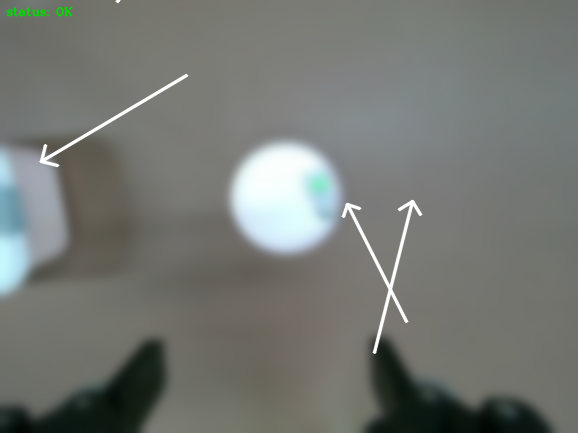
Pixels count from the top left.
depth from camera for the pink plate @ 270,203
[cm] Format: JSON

{"result_cm": 60.1}

